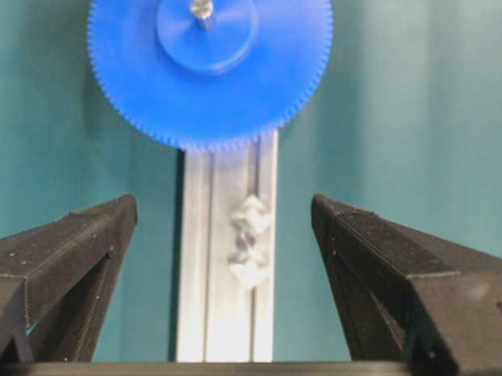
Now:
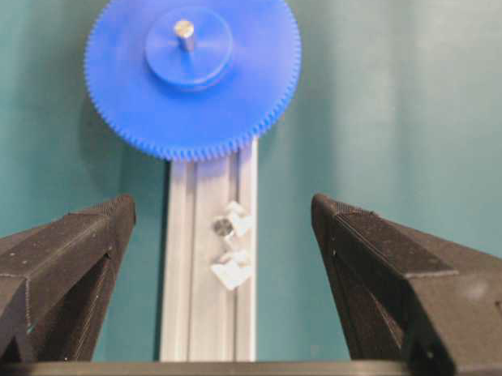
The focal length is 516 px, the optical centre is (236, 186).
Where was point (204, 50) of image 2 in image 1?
[224, 30]
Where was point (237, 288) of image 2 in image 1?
[255, 288]
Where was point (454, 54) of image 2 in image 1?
[500, 26]
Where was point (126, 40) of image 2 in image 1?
[135, 13]
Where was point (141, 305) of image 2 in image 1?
[156, 297]
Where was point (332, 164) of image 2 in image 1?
[359, 151]
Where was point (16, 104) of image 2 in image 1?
[14, 72]
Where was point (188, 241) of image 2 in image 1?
[204, 237]
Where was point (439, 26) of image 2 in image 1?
out of view
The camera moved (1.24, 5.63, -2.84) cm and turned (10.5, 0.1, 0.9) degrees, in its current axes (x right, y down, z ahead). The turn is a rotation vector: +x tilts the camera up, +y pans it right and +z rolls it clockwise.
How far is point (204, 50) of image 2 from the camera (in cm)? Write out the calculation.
In image 1: (224, 30)
Lens distortion: small
With the camera's turn undone = (224, 30) rotated by (-10.5, -0.1, -0.9) degrees = (222, 129)
Shift in y = 129 - 50 = 79 px
Pixels from centre = 129 - 186 = -57 px
Depth = (focal length * move down - pixels from centre * move ahead) / shift = (516 * 5.63 - (-57) * (-2.84)) / 79 = (2905.08 - 161.88) / 79 = 2743.2 / 79 = 34.7 cm
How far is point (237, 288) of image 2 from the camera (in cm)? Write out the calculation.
In image 1: (255, 288)
Lens distortion: small
With the camera's turn undone = (255, 288) rotated by (-10.5, -0.1, -0.9) degrees = (258, 391)
Shift in y = 391 - 288 = 103 px
Pixels from centre = 391 - 186 = 205 px
Depth = (focal length * move down - pixels from centre * move ahead) / shift = (516 * 5.63 - 205 * (-2.84)) / 103 = (2905.08 - (-582.2)) / 103 = 3487.28 / 103 = 33.9 cm
